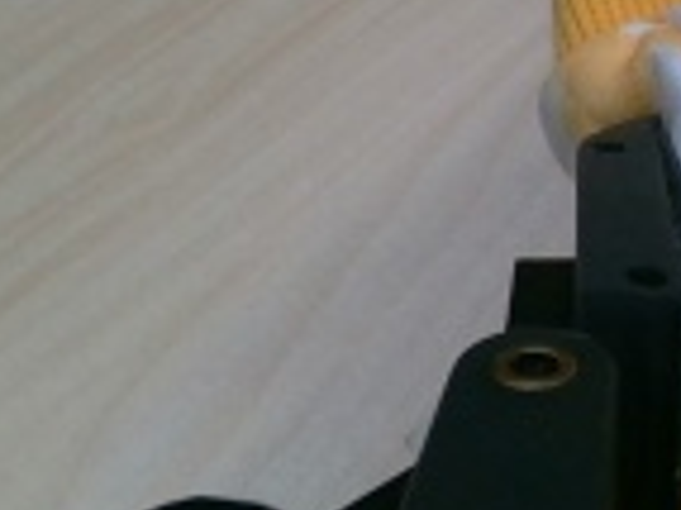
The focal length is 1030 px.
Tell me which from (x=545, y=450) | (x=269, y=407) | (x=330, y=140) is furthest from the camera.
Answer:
(x=330, y=140)

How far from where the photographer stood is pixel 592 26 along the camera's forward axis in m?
0.095

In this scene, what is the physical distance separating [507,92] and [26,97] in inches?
4.34

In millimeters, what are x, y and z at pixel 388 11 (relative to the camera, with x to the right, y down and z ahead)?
(12, -59, 253)

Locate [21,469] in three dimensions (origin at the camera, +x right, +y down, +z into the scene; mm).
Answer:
(-57, 39, 217)

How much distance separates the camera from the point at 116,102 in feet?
0.833

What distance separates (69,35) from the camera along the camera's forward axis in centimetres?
26.5

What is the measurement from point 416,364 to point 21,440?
7.5 centimetres

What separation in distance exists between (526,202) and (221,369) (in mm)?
70

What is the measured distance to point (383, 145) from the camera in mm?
235

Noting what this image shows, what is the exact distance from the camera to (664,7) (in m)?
0.091

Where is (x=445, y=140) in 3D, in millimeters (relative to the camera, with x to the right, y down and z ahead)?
(24, -26, 233)

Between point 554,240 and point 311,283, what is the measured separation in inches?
2.01

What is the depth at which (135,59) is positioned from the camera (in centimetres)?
25.9

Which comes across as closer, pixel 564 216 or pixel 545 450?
pixel 545 450

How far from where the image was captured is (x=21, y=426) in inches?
8.71

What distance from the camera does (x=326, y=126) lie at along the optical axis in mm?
240

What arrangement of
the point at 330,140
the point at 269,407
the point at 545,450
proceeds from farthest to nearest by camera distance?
the point at 330,140, the point at 269,407, the point at 545,450

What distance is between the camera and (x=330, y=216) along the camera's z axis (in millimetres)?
230

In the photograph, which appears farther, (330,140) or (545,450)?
(330,140)
